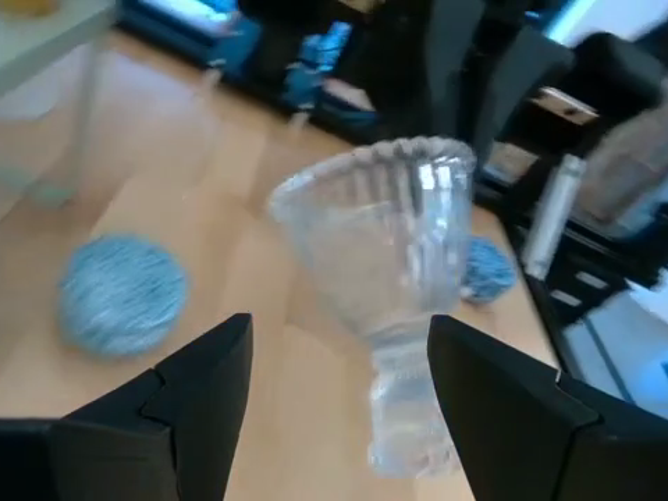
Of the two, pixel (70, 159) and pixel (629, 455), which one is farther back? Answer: pixel (70, 159)
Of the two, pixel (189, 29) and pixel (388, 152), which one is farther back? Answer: pixel (189, 29)
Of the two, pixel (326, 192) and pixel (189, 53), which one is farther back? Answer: pixel (189, 53)
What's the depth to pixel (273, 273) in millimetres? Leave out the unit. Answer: 335
